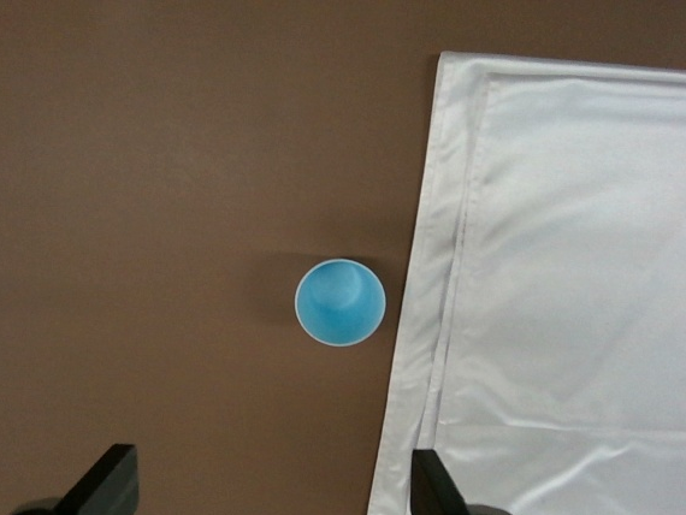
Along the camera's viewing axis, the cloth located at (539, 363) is 0.489 meters out.
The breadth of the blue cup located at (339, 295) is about 0.084 meters.
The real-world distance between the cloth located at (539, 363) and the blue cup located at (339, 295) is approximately 0.224 meters.
